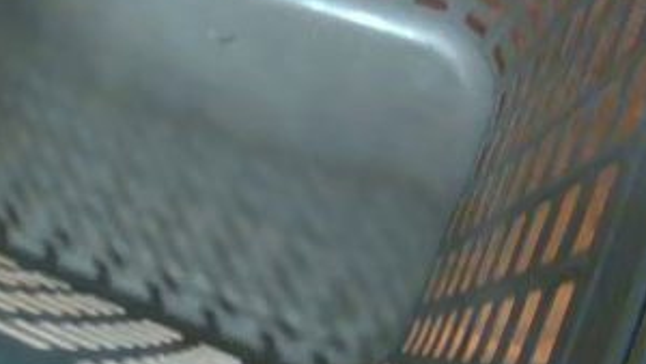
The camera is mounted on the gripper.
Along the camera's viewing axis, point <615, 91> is 23.1 cm out.
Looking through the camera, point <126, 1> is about 45.2 cm away.
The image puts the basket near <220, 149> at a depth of 42.5 cm.
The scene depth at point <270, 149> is 42.5 cm.
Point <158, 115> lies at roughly 43.2 cm from the camera.
